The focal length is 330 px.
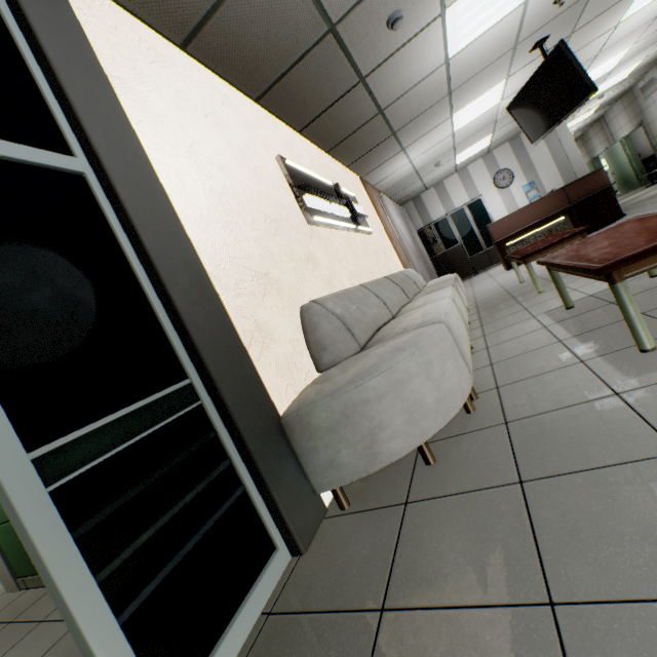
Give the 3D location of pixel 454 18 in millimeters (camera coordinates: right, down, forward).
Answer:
(1409, -3467, 3680)

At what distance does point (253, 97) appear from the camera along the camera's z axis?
336 cm

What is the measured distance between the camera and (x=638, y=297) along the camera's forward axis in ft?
8.35

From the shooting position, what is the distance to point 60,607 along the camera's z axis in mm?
892

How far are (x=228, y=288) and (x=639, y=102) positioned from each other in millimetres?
16219

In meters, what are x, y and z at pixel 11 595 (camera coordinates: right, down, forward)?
(-2.75, 2.32, 2.85)

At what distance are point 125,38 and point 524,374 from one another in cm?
332

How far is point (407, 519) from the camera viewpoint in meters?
1.42

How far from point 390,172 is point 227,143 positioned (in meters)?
5.94

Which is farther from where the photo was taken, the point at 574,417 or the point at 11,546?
the point at 11,546

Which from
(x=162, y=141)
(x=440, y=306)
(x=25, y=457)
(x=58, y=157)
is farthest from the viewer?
(x=440, y=306)

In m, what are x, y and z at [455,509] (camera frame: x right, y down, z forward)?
(0.52, 0.74, 1.34)

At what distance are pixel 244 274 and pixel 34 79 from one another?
49.1 inches

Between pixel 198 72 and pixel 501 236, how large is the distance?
283 inches

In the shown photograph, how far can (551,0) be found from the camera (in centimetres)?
422

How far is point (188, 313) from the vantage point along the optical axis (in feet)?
4.98

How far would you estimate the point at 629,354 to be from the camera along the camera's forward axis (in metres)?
1.82

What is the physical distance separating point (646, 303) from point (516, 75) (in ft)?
18.6

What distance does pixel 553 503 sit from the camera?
1146 millimetres

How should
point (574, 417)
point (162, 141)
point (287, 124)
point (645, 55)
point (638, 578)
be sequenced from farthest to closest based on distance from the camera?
point (645, 55) > point (287, 124) > point (162, 141) > point (574, 417) > point (638, 578)

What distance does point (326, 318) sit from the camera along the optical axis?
7.54 feet

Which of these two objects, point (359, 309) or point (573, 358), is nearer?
point (573, 358)

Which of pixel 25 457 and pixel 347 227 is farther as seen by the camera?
pixel 347 227
